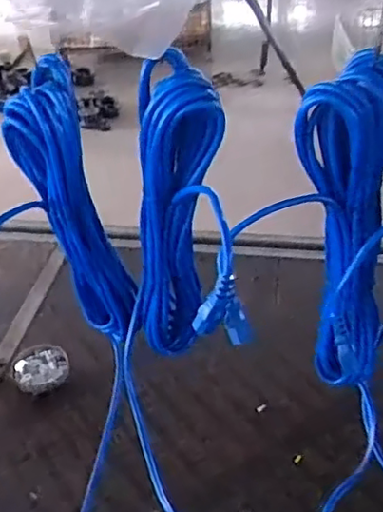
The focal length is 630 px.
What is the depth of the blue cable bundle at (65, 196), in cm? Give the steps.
Edge pixels: (38, 61), (122, 340)
True size ≈ 32.0 cm
Size in the image = √((122 − 38)² + (340 − 61)²) = 291 px
Distance from the camera = focal length × true size ÷ size in the image = 630 × 32.0 ÷ 291 = 69.3 cm
